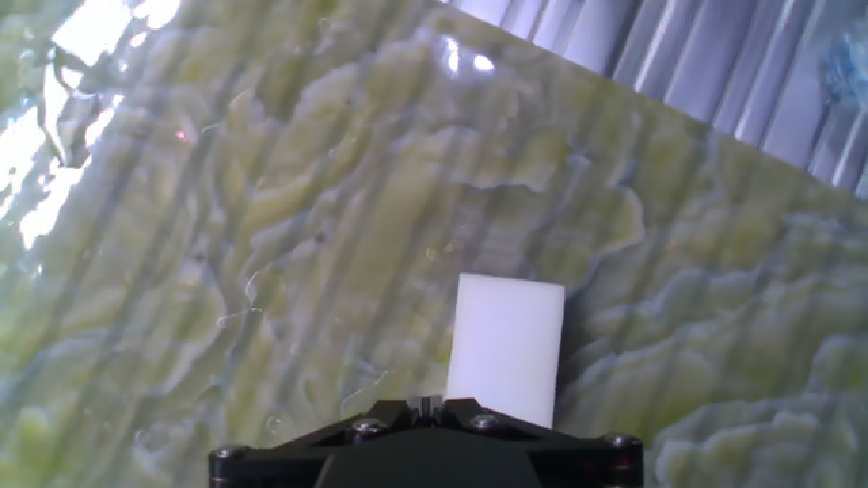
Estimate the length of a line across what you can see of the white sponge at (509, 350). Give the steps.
Physical span ≈ 6.9 cm
Endpoints: (453, 344), (558, 356)
Apparent span = √((558 − 453)² + (356 − 344)²) = 106 px
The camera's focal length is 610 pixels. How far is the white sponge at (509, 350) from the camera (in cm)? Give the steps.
Distance from the camera = focal length × physical span ÷ apparent span = 610 × 6.9 ÷ 106 = 39.7 cm
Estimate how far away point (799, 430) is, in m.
0.438
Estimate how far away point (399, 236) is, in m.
0.429
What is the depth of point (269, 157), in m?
0.426
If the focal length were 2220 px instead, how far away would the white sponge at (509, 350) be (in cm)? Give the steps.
Distance from the camera = focal length × physical span ÷ apparent span = 2220 × 6.9 ÷ 106 = 144.5 cm
